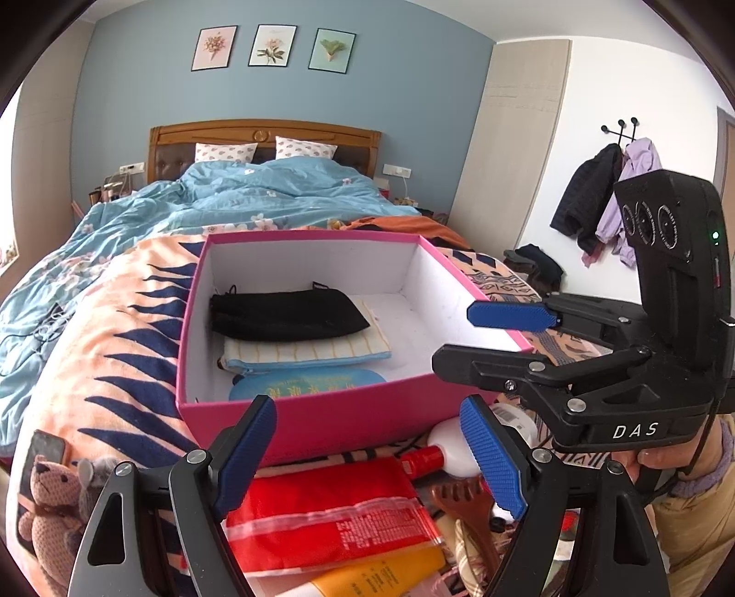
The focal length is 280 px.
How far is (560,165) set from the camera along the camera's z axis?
4.288ft

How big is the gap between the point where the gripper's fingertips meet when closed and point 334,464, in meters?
0.118

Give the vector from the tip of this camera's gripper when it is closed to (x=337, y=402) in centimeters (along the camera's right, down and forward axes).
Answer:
(-1.9, 1.2, 3.5)

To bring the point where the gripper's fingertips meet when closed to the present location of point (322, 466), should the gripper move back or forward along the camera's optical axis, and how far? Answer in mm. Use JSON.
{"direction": "forward", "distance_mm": 77}

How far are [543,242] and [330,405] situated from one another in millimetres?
1921

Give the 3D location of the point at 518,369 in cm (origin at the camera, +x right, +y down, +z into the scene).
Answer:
(5.9, 1.8, 9.9)

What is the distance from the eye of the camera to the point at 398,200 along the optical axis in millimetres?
2119

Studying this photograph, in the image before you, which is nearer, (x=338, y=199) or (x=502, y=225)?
(x=338, y=199)

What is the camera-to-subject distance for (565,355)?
0.423m

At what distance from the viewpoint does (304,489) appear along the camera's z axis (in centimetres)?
18.1

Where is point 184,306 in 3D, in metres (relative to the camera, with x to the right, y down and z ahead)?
(-0.252, -0.025, 0.327)

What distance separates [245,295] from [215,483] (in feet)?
0.962

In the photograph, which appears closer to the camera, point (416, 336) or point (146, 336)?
point (146, 336)

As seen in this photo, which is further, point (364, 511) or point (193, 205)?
point (193, 205)

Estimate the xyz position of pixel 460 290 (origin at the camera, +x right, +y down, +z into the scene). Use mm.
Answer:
(110, -41, 329)

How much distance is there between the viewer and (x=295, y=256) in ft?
1.138

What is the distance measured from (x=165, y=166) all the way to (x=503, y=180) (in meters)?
2.519

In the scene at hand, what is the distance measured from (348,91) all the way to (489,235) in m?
1.571

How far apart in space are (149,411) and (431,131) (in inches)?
98.56

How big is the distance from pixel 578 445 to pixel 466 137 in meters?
2.691

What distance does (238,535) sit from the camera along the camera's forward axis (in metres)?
0.133

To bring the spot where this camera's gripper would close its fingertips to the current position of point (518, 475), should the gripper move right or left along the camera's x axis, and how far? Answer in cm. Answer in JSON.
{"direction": "right", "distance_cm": 4.2}

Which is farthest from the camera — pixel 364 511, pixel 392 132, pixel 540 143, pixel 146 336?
pixel 392 132

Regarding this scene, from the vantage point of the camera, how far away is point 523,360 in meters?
0.100

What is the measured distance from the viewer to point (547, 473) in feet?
0.196

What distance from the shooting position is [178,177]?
147.4 cm

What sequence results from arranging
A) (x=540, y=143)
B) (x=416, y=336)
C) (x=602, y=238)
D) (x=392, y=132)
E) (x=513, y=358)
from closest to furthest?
(x=513, y=358), (x=416, y=336), (x=602, y=238), (x=540, y=143), (x=392, y=132)
